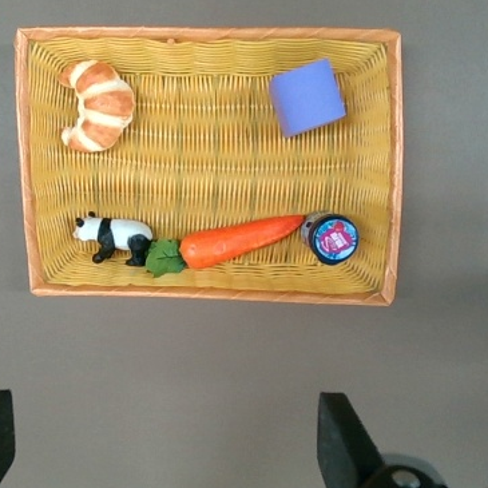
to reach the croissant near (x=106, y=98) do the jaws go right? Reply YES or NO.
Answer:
NO
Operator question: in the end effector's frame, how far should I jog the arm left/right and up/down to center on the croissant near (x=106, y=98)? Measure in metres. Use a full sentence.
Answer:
To center the croissant near (x=106, y=98) on the tool axis, the gripper moves 0.086 m left and 0.163 m up.
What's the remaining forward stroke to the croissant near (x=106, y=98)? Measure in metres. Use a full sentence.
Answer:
In the gripper's forward direction, the gap from the tips to the croissant near (x=106, y=98) measures 0.390 m.
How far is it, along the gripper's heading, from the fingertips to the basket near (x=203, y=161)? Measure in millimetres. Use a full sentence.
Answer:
The along-axis distance from the fingertips to the basket near (x=203, y=161) works out to 437 mm.
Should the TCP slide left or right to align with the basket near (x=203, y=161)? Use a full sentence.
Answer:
The lateral correction needed for the basket near (x=203, y=161) is to the right.
